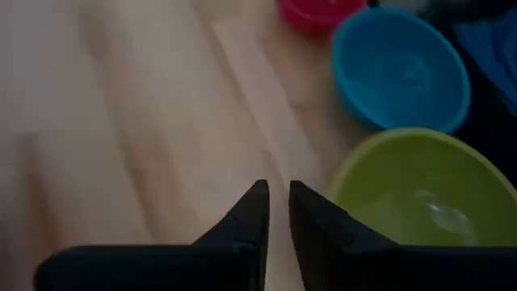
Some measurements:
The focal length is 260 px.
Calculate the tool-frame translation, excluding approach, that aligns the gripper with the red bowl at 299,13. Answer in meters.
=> Right by 0.03 meters / up by 0.10 meters
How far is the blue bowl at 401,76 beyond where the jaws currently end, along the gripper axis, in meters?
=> 0.23 meters
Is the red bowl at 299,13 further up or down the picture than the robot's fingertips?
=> Up
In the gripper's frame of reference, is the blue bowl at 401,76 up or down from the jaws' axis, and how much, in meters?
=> Up by 0.03 meters
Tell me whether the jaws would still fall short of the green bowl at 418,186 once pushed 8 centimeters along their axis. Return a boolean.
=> True
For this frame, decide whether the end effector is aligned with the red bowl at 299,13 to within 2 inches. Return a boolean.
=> False
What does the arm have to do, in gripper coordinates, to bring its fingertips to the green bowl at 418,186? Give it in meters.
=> Right by 0.15 meters / down by 0.07 meters / forward by 0.13 meters
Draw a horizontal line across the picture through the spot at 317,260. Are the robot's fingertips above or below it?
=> Above
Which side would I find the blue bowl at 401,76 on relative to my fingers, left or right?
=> Right
